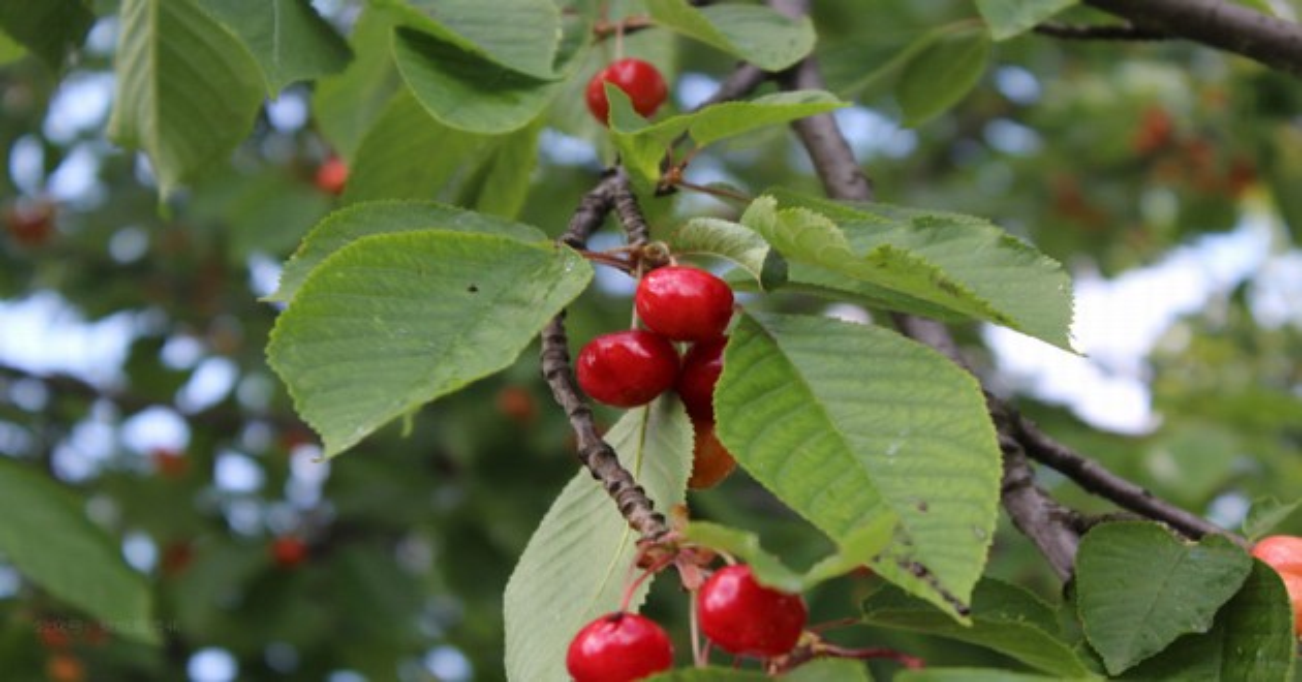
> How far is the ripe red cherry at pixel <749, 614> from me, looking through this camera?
~38.7 cm
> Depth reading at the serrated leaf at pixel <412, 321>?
~43.3 cm
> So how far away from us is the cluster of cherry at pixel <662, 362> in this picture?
~46.5 cm
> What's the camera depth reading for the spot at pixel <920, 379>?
~43.0 cm
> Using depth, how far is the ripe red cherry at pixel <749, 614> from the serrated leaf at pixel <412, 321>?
~9.5 cm
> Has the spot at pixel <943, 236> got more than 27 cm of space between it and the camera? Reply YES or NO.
YES
